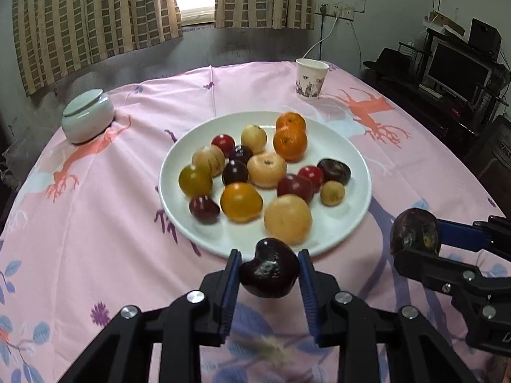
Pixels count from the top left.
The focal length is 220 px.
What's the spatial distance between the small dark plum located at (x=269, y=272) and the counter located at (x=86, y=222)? about 272 mm
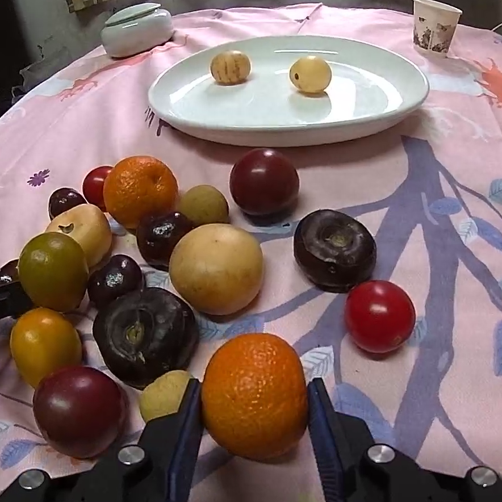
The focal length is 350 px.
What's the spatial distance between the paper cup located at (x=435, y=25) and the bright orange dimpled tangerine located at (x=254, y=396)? about 514 mm
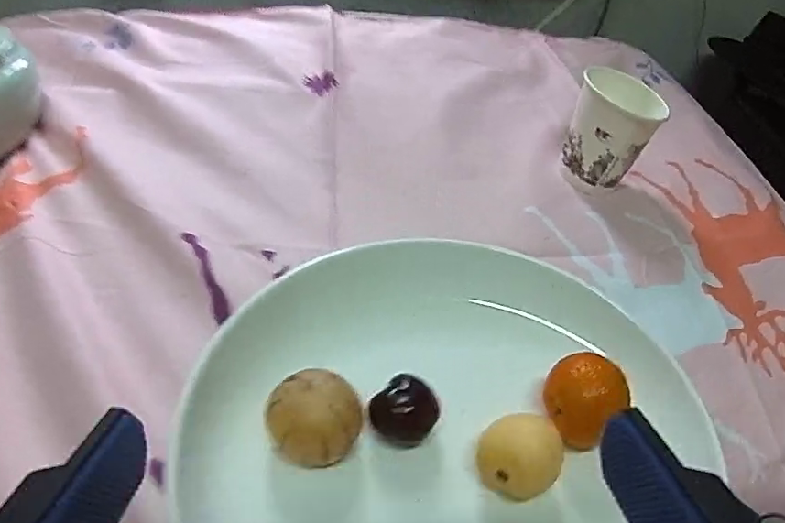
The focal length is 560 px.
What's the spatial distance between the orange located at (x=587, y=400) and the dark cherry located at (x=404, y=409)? about 83 mm
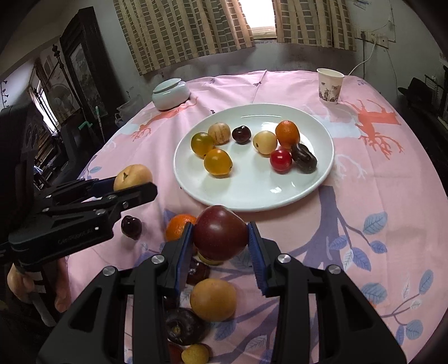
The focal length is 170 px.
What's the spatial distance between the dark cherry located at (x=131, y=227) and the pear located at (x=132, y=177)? about 110 mm
